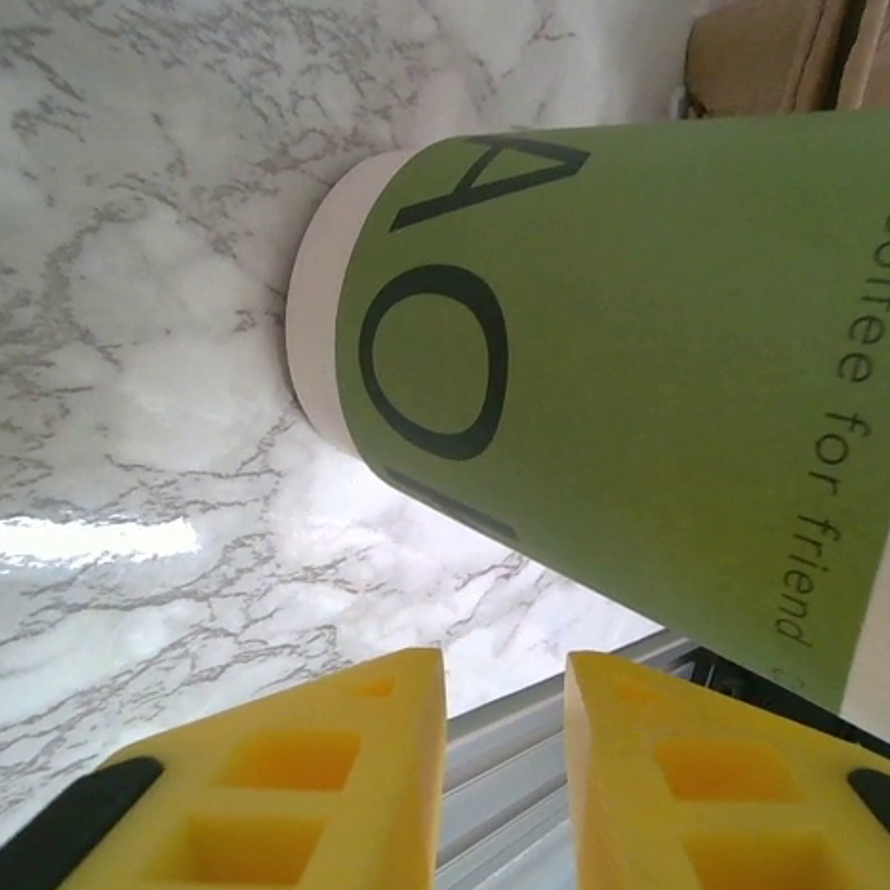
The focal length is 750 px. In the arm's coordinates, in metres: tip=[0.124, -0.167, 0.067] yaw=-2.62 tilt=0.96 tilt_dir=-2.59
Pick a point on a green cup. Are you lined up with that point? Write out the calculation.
Green cup: pixel (656, 382)
Going straight down, the gripper lands at: (213, 528)
Error right in the picture ≈ 0.010 m
Error up in the picture ≈ 0.042 m
Picture right, in the arm's axes = (cos(yaw), sin(yaw)) = (cos(-2.62), sin(-2.62)) = (-0.867, -0.498)
Picture up, in the arm's axes = (-sin(yaw), cos(yaw)) = (0.498, -0.867)
Move = error right × picture right + error up × picture up = 0.010 × (-0.867, -0.498) + 0.042 × (0.498, -0.867) = (0.012, -0.041) m
Goal = tip + move = (0.124, -0.167) + (0.012, -0.041) = (0.136, -0.208) m
Length of the move = √(0.012² + (-0.041)²) = 0.043 m
Lined up (within 0.02 m)? 0.043 ≥ 0.02, so no
